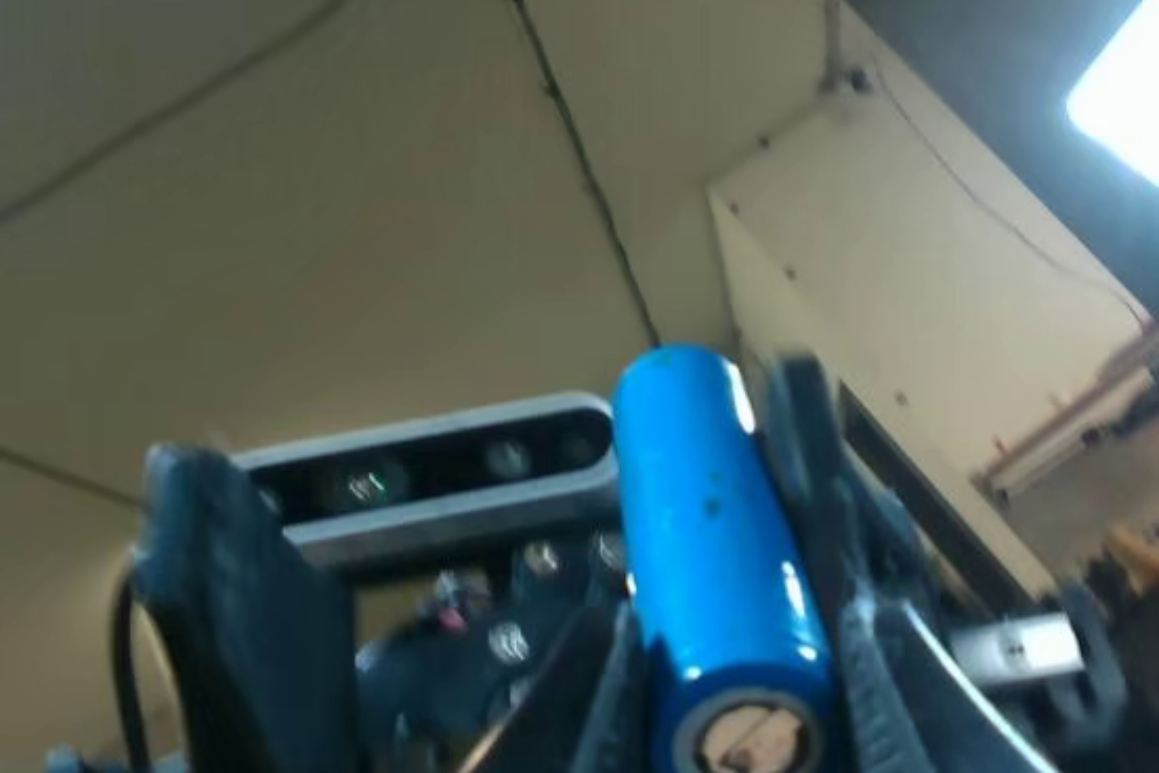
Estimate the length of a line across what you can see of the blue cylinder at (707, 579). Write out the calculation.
Actual span ≈ 1.5 cm
Endpoints: (635, 588), (802, 568)
Span in pixels = √((802 - 635)² + (588 - 568)²) = 168 px
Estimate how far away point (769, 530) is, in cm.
11.4
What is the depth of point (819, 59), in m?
3.576
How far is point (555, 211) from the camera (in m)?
3.369
